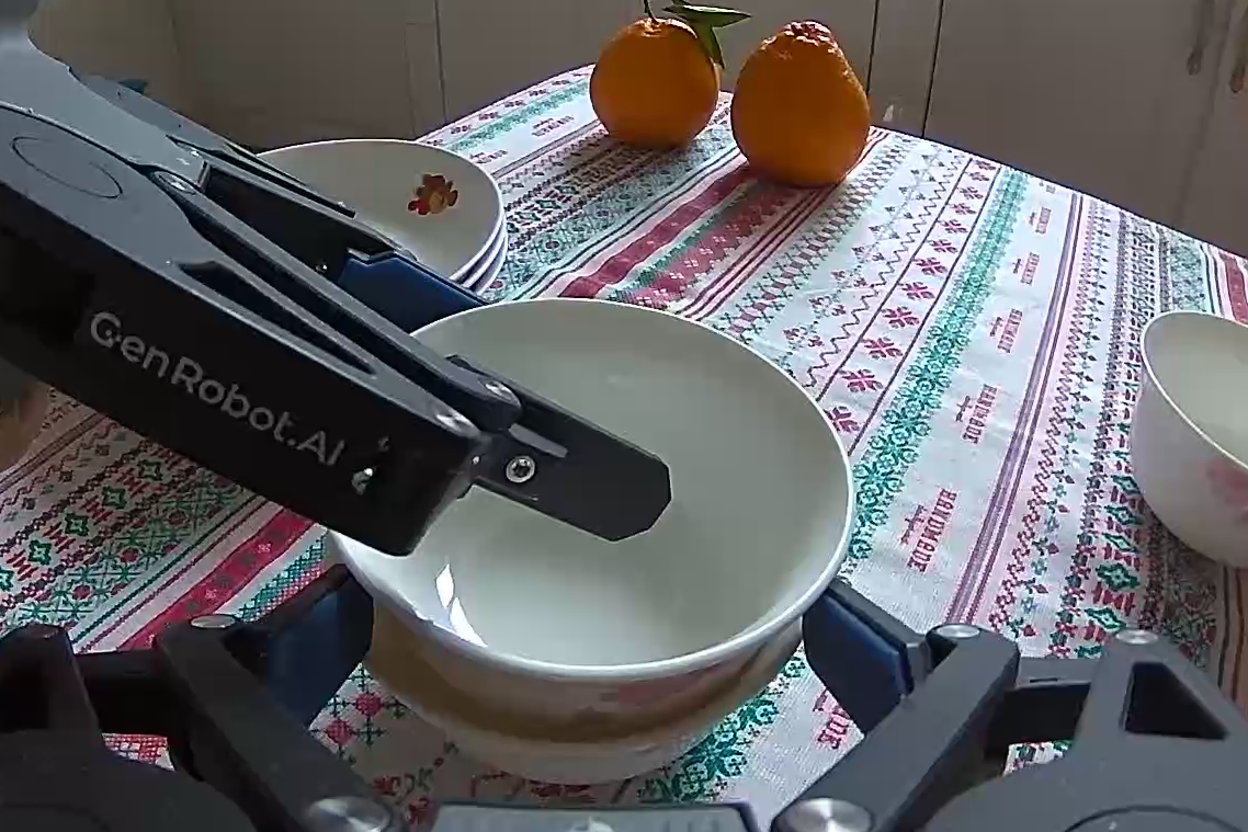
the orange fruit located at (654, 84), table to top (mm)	75
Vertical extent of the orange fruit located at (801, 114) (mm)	85
